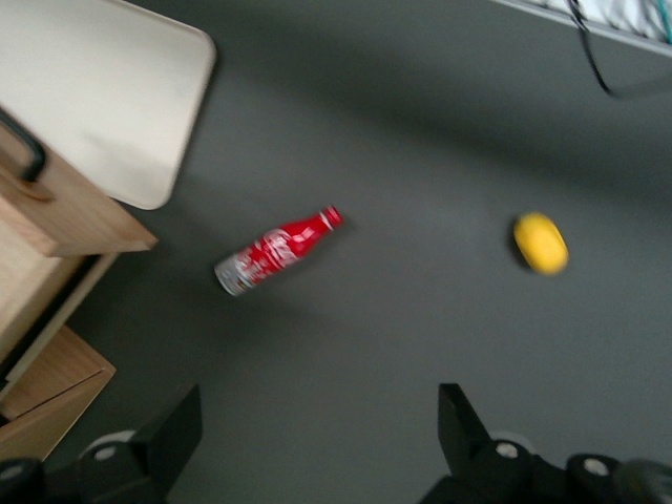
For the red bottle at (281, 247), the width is 0.055 metres.
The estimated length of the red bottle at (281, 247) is 0.192 metres.
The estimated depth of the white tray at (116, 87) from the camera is 0.590 metres.
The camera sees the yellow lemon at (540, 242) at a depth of 0.540 metres.
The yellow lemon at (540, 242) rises 0.041 metres from the table.
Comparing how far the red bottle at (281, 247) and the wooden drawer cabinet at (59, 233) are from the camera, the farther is the red bottle.
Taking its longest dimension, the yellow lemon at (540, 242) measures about 0.091 metres.
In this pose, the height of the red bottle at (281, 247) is 0.048 metres.
